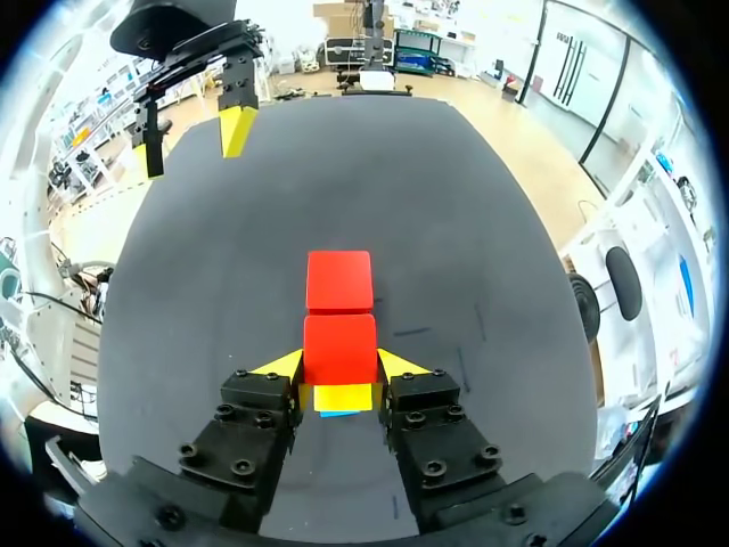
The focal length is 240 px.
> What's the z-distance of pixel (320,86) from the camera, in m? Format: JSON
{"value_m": 2.362}
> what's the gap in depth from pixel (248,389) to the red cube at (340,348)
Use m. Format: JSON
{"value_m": 0.022}
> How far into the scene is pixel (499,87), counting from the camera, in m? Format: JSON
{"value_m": 2.714}
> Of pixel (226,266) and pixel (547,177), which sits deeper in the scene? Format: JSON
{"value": "pixel (547,177)"}
